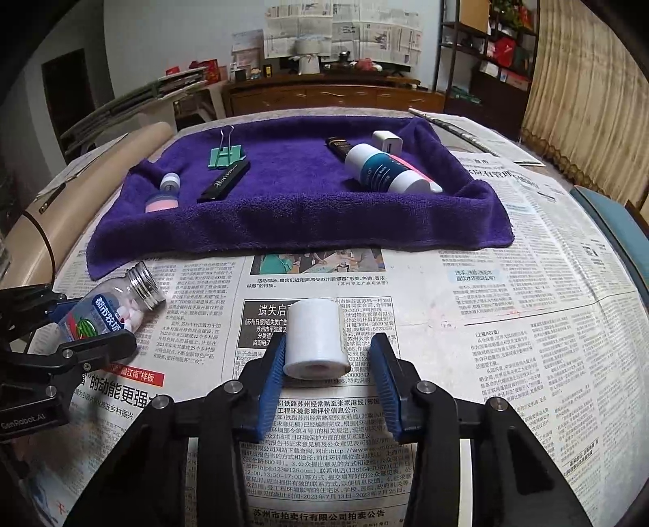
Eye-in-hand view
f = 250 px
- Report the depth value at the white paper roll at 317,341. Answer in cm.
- 10.0 cm
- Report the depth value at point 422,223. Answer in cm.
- 15.8 cm
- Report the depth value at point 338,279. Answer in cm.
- 15.6 cm
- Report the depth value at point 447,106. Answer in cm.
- 167.2 cm
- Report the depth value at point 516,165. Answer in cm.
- 29.7 cm
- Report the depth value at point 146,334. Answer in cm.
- 12.8 cm
